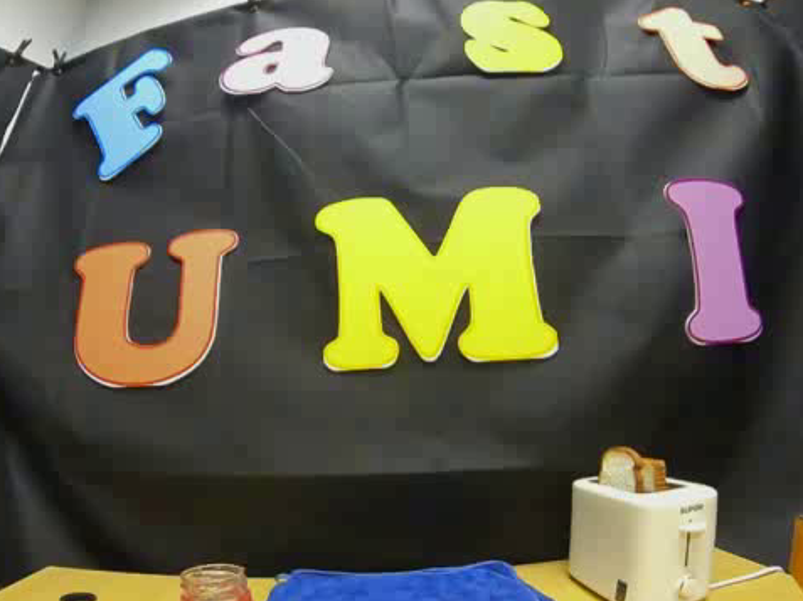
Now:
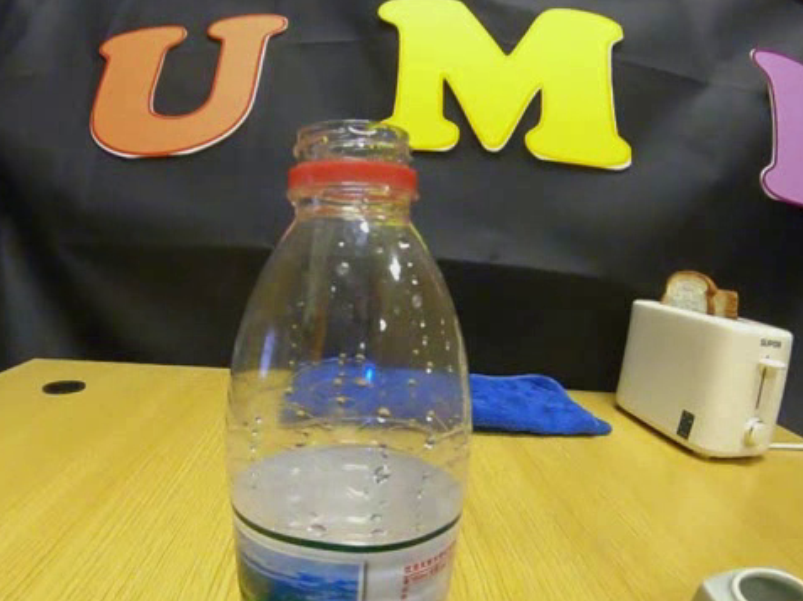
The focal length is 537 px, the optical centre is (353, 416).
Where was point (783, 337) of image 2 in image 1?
[705, 496]
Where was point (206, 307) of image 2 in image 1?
[196, 522]
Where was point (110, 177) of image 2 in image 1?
[99, 405]
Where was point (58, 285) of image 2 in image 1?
[65, 502]
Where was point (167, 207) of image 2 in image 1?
[152, 433]
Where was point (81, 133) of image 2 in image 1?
[69, 359]
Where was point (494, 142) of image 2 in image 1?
[430, 352]
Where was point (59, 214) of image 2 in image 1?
[58, 435]
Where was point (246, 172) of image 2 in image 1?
[218, 402]
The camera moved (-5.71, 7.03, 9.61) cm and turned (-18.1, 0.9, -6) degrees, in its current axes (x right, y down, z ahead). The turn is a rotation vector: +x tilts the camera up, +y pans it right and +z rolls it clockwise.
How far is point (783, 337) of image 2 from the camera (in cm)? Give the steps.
In image 1: (705, 496)
Lens distortion: too large to triangulate
Depth by eye ≈ 38.6 cm
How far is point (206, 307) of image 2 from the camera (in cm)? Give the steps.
In image 1: (196, 522)
Lens distortion: too large to triangulate
Depth by eye ≈ 66.7 cm
